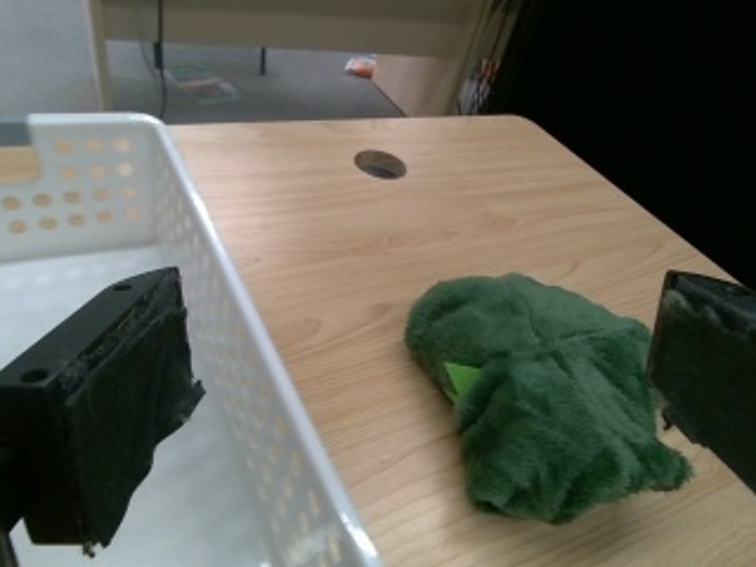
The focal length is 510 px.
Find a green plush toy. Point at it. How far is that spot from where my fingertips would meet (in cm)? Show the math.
Where the fingertips would meet: at (410, 317), depth ≈ 11.4 cm
Green plush toy: at (554, 402), depth ≈ 23.3 cm
Forward = object depth - fingertip depth = 23.3 - 11.4 = 11.9 cm
Right of the fingertips ≈ 7.6 cm
Down from the fingertips ≈ 4.7 cm
Distance = √(forward² + right² + down²) = √(11.9² + 7.6² + 4.7²) = 14.9 cm
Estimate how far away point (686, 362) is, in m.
0.087
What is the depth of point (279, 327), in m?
0.305
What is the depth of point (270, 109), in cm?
203.6
